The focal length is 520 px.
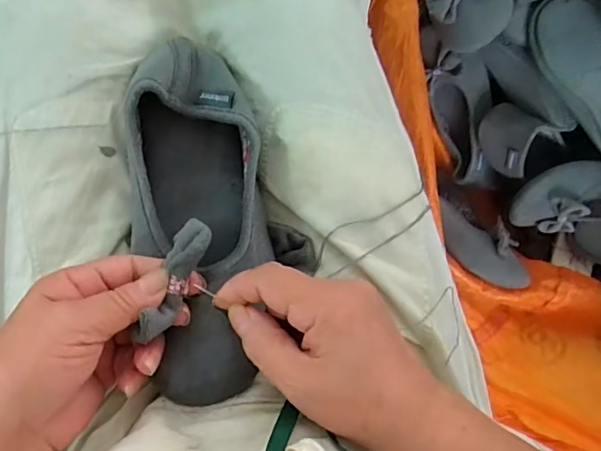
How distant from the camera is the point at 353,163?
0.35m

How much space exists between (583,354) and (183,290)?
2.211ft

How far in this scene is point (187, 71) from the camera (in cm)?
35.0

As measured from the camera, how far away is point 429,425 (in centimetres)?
25.5

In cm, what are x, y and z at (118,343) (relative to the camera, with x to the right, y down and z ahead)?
(-10.9, 7.1, 30.9)

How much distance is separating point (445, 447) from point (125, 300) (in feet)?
0.59

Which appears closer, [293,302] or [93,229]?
[293,302]

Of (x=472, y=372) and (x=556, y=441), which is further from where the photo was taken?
(x=556, y=441)

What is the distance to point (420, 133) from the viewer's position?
2.109 ft

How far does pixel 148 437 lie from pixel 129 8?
0.952ft

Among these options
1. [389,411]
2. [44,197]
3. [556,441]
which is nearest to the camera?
[389,411]

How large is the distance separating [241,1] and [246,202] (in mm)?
146

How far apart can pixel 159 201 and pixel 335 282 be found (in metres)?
0.15

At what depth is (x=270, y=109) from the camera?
1.179 feet

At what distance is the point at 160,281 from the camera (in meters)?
0.29

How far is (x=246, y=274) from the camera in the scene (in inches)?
11.14

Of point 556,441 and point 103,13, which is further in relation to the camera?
point 556,441

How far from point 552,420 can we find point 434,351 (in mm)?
425

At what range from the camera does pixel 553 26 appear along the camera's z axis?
661 millimetres

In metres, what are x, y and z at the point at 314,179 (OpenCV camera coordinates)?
(0.009, -0.031, 0.351)

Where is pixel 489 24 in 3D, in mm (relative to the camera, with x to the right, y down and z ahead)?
(232, -246, 636)

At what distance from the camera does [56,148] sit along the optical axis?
0.34m

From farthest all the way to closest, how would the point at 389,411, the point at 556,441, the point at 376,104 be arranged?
the point at 556,441 → the point at 376,104 → the point at 389,411
